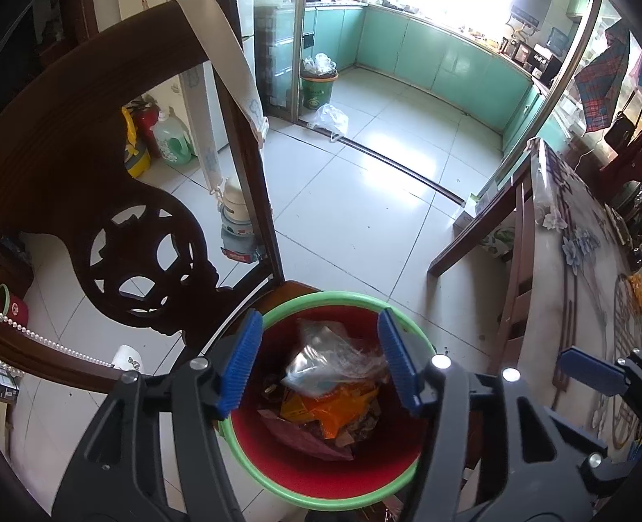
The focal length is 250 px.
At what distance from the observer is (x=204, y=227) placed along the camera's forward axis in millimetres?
1058

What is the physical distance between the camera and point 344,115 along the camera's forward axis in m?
1.451

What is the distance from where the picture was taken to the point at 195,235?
287mm

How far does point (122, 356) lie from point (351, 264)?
87.4 cm

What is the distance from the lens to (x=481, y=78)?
1.479 metres

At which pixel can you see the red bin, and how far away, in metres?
(282, 464), 0.232 metres

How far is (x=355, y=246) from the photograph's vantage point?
3.533 feet

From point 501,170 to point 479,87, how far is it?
1.479m

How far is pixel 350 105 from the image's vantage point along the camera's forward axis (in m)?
1.616

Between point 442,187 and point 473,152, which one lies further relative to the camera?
point 473,152

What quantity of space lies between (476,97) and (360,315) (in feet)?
8.409

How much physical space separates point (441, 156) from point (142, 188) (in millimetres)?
1722

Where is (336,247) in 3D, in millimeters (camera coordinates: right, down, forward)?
(64, -56, 1066)

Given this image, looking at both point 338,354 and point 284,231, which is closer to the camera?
point 338,354

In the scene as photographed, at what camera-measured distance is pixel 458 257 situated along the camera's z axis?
2.878 feet

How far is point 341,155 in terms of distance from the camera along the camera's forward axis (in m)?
1.339

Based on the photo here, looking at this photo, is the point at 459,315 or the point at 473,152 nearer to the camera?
the point at 459,315

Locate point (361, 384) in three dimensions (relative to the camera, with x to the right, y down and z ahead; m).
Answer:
(0.049, 0.153, 0.283)
